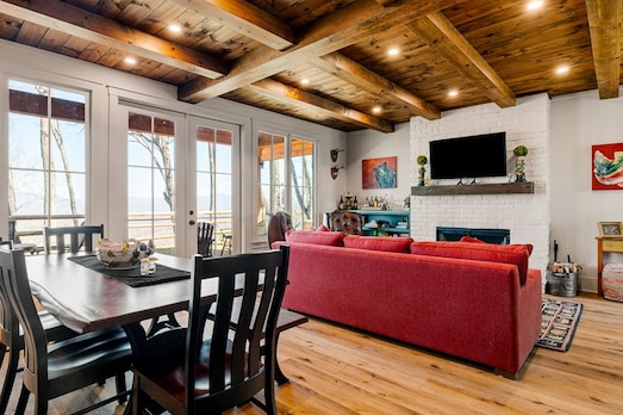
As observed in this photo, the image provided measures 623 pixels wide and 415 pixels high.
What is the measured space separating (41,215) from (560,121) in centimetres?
630

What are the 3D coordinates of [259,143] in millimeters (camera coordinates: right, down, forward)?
(-811, -984, 5562)

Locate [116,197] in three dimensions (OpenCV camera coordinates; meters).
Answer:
(-2.13, -0.11, 3.90)

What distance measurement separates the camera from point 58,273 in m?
2.01

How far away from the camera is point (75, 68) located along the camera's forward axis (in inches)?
140

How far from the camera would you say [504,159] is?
510cm

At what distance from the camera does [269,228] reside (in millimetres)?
5121

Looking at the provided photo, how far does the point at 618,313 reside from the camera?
387 cm

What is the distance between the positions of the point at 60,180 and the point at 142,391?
289 cm

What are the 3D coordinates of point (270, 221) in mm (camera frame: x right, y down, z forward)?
(-574, 188, 5119)

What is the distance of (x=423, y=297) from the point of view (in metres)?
2.71

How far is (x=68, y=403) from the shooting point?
2022 mm

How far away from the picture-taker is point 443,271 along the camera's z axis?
260 cm

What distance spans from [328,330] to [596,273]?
12.5 feet

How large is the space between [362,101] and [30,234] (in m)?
4.27

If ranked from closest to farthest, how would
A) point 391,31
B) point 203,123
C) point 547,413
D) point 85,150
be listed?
point 547,413 → point 391,31 → point 85,150 → point 203,123

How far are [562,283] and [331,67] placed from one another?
3798mm

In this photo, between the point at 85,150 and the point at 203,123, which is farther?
the point at 203,123

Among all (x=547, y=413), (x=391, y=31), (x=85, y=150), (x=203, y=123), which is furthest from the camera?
(x=203, y=123)

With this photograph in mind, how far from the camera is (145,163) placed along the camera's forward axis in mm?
4227

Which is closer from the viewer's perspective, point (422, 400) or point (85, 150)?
point (422, 400)

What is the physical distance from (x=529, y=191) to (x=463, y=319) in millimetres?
3021

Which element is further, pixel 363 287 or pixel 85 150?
pixel 85 150
